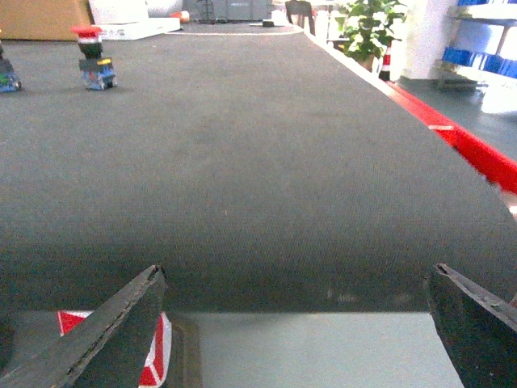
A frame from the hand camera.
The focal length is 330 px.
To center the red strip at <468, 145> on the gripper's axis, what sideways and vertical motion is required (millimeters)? 191 mm right, 43 mm down
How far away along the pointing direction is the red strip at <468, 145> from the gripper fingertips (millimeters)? 232 mm
